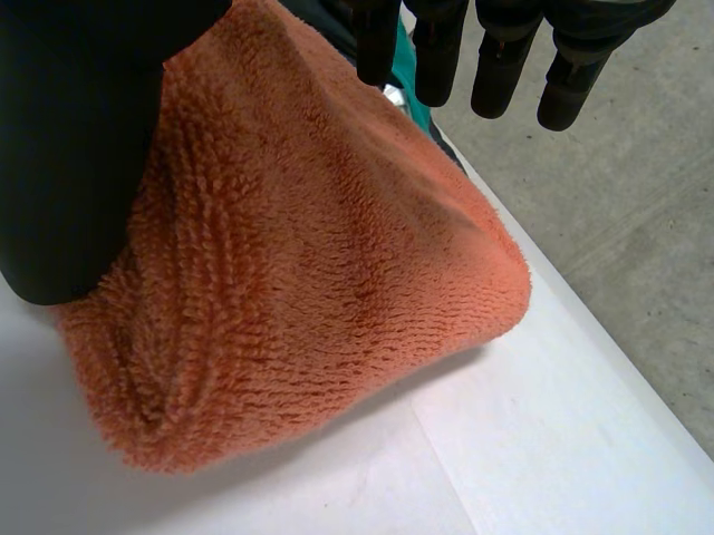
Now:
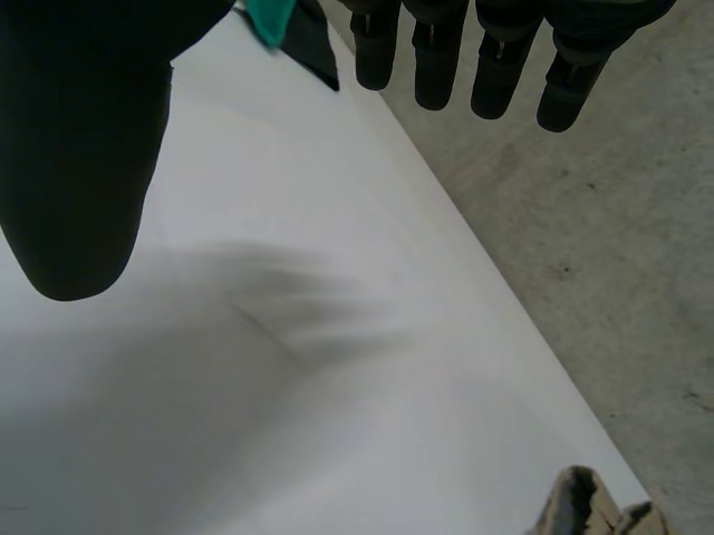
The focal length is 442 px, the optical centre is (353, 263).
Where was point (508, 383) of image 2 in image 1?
out of view
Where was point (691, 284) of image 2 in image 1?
out of view
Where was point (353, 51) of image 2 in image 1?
[442, 129]
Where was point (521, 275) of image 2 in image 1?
[669, 378]
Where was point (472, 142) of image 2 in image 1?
[591, 225]
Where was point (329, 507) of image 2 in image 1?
out of view
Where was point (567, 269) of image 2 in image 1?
out of view
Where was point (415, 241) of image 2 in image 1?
[587, 365]
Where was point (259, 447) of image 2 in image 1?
out of view
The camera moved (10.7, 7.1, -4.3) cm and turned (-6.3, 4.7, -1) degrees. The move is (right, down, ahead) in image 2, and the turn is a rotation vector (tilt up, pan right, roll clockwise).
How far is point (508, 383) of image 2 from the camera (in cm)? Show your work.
Same point in image 1: out of view, so can't triangulate
Estimated depth ≈ 40.0 cm
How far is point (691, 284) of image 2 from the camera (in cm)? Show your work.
Same point in image 1: out of view, so can't triangulate
Estimated depth ≈ 52.0 cm
